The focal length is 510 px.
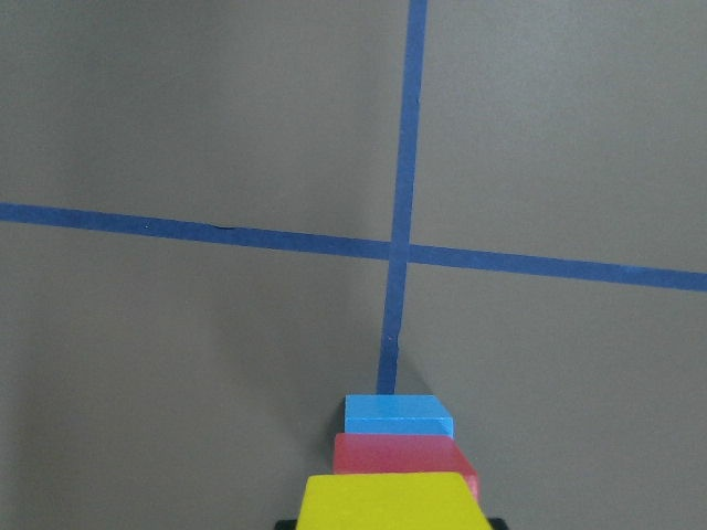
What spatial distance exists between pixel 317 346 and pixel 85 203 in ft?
0.478

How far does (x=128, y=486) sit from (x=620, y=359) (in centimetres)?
27.0

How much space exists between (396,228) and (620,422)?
159mm

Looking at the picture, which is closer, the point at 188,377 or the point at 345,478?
the point at 345,478

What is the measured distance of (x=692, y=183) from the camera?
27.7 cm

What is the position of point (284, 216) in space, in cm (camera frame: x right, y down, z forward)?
(-3.7, -2.7, 27.5)

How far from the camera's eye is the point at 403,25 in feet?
0.907

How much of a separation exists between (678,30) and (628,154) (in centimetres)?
7.4

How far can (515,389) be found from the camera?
0.274m

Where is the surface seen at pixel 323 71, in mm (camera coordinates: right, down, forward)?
(-16, -106, 276)

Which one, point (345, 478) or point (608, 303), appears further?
point (608, 303)

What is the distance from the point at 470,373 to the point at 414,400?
36 mm

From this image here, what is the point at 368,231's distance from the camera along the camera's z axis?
0.275m

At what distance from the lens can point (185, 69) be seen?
276 mm

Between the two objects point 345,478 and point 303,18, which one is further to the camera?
point 303,18

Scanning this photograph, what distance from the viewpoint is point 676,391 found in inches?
10.79

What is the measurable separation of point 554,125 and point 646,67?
6.0 cm

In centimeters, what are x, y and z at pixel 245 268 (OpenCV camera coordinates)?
(-5.8, 0.1, 27.4)

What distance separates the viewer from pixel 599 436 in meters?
0.274

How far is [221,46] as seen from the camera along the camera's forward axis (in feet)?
0.906

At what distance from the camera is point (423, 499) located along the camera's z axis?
0.498 ft
